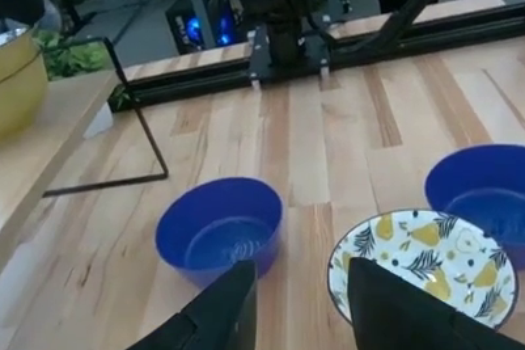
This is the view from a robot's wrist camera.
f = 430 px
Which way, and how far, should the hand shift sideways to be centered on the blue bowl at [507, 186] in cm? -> right 21.2
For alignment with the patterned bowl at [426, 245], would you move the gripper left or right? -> right
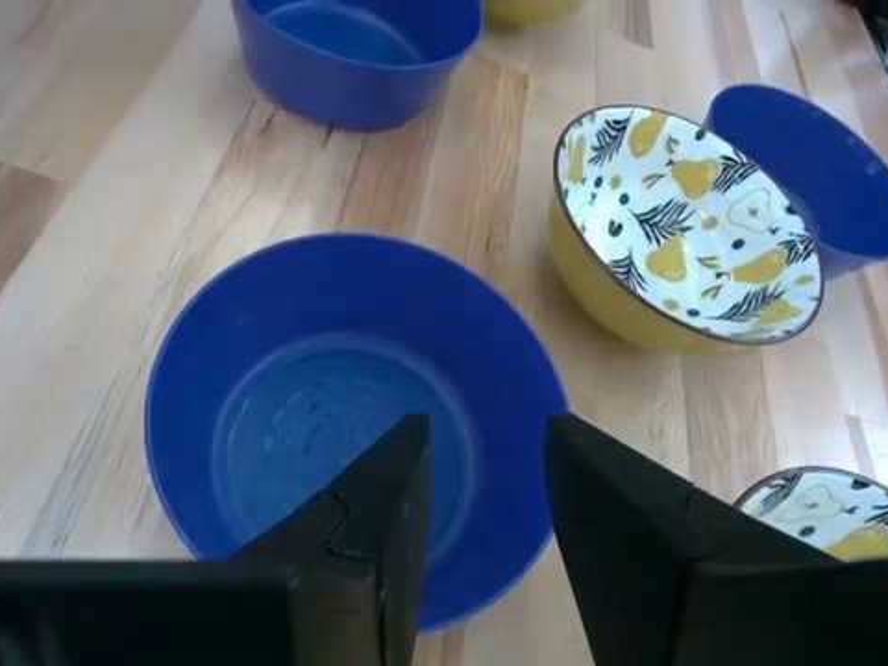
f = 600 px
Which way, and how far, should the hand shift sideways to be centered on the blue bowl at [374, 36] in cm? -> left 4.7
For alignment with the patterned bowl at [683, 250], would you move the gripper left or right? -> right
